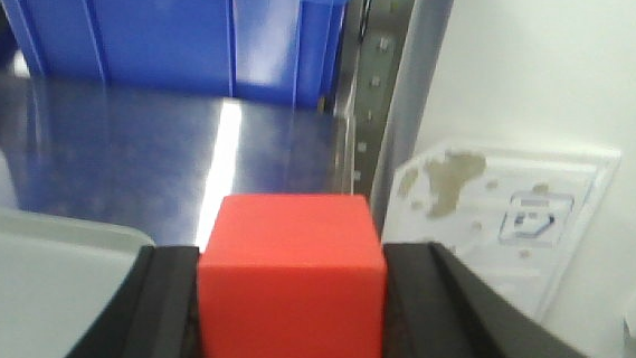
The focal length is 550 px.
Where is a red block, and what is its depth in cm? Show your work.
Position in the image: (292, 265)
Opposite edges: (199, 305), (382, 307)
Span in pixels = √((382 − 199)² + (307 − 305)²) = 183 px
True span ≈ 3.2 cm
Depth = focal length × true span / span in pixels = 550 × 3.2 / 183 = 9.6 cm
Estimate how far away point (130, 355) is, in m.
0.08
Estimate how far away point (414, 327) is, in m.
0.09
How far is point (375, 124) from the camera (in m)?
0.72
